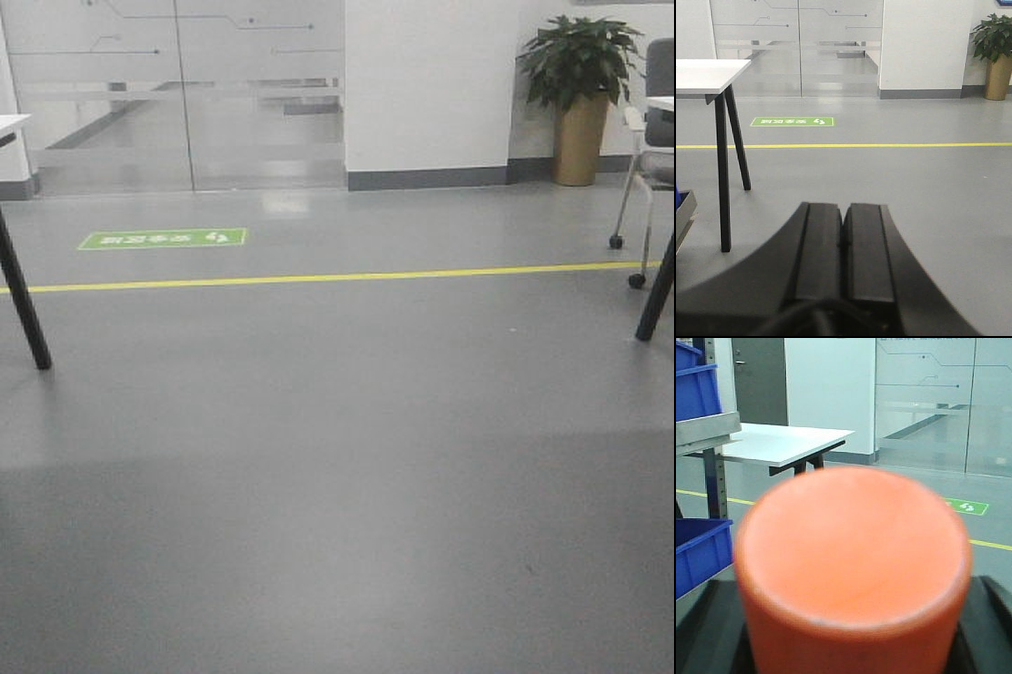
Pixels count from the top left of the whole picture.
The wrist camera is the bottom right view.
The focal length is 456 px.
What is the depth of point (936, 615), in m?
0.071
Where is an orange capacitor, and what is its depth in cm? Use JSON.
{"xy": [852, 591], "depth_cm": 7.2}
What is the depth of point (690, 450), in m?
1.151
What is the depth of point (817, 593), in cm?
7.2
